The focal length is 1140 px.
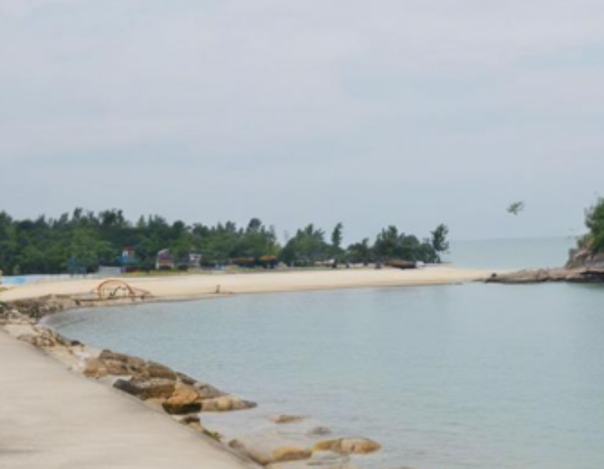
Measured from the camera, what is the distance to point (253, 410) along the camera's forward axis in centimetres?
2403

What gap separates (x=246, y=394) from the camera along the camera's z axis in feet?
93.1

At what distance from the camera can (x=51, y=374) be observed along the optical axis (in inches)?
908

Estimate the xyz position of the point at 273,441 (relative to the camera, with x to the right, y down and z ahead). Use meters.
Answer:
(-0.48, 3.42, 18.73)

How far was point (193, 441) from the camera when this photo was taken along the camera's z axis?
1407 centimetres

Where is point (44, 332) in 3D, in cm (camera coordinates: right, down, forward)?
(-925, 359, 4168)

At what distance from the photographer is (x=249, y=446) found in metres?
17.6

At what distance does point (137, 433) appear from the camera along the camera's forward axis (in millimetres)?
14584

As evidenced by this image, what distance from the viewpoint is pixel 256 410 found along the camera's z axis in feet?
79.1

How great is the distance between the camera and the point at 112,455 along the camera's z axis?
12783 mm

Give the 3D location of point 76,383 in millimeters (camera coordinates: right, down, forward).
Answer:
(-4162, 2777, 21316)

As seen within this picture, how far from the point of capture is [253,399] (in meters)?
27.0
